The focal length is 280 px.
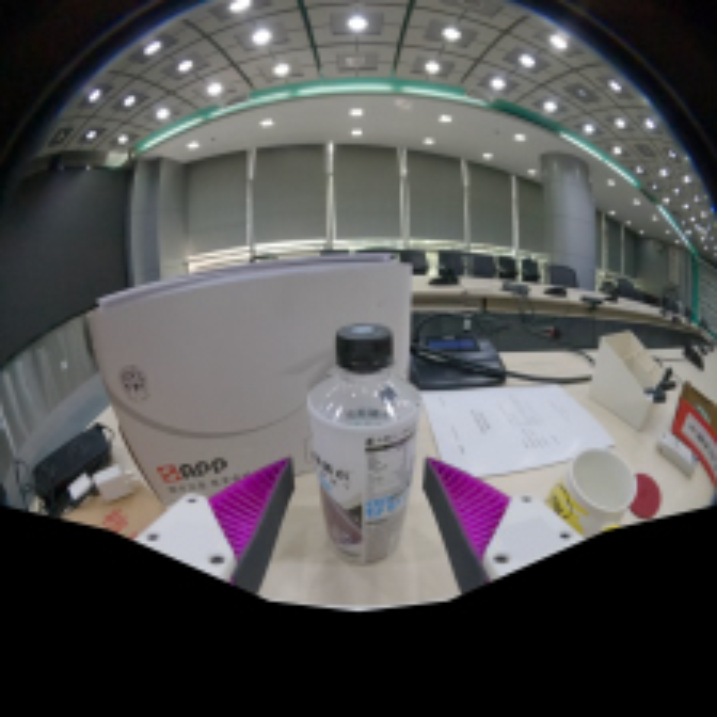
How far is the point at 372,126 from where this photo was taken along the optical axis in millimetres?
3107

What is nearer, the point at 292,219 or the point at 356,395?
the point at 356,395

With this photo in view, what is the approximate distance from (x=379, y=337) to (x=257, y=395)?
14.1 centimetres

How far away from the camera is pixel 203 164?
11.266 ft

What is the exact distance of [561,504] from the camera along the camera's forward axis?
149 millimetres

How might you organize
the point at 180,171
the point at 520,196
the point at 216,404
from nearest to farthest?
the point at 216,404 → the point at 180,171 → the point at 520,196

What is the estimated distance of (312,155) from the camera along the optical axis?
3846 millimetres

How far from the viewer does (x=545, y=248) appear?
12.177ft

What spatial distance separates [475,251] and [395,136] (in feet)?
9.248

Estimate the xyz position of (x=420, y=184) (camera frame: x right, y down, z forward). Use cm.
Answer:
(113.1, -322.6, 440.7)

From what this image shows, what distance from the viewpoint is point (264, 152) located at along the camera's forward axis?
11.937ft

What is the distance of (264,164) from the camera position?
3.744 metres

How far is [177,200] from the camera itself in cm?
334.6

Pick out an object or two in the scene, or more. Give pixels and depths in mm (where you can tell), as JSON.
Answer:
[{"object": "pale counter", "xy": [446, 456]}, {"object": "small yellowish cup", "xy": [596, 488]}, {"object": "large white box", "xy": [209, 369], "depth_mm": 201}, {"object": "clear plastic water bottle", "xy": [363, 443]}, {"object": "dark screw cap", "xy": [366, 347], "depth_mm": 137}]

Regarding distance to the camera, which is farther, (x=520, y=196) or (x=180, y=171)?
(x=520, y=196)

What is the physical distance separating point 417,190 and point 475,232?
1.472 metres

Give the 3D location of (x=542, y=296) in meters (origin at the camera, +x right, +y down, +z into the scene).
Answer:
(1.249, -0.417, 1.586)

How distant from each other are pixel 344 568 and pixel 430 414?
264 mm
